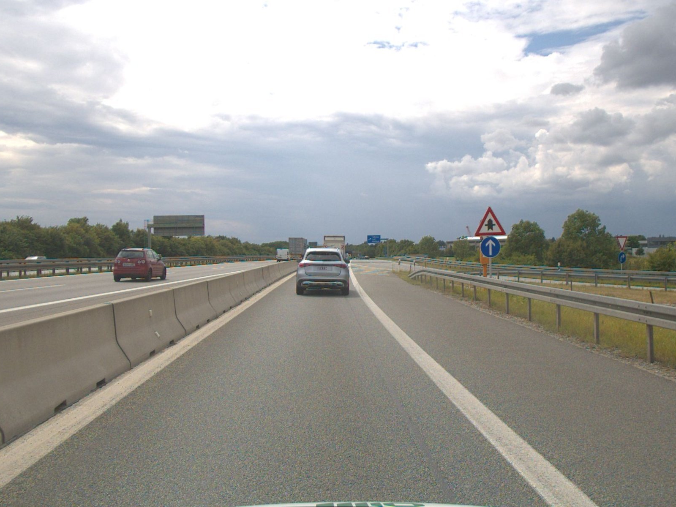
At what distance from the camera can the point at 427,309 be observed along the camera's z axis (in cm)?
1844

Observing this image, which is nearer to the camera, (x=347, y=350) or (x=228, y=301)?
(x=347, y=350)

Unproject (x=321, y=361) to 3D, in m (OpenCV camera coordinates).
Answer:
(-0.23, 1.43, 9.46)

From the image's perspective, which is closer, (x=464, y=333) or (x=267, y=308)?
(x=464, y=333)

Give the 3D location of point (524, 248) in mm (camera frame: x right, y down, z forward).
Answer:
(17914, -463, 65651)

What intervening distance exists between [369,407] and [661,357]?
5852 mm

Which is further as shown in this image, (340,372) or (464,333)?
(464,333)

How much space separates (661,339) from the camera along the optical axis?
38.9 feet

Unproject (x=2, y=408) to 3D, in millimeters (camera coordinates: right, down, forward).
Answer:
(-2718, 1194, 5515)

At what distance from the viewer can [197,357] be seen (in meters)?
9.80

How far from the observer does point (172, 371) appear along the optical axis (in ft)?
28.1

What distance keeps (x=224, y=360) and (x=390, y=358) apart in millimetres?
2395

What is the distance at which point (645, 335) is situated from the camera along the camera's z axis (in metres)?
12.6

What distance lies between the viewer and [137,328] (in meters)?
9.75

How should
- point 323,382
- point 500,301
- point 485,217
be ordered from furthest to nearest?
point 485,217 → point 500,301 → point 323,382

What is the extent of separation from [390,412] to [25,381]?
334 centimetres

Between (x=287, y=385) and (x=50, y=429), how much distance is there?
8.88 feet

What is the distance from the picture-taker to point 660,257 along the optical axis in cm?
4566

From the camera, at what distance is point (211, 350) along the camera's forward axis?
34.1ft

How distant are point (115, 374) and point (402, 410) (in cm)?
359

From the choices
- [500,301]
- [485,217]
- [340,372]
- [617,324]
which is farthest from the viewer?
[485,217]

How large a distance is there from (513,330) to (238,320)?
18.9 feet

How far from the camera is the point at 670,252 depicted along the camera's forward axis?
45.6 metres
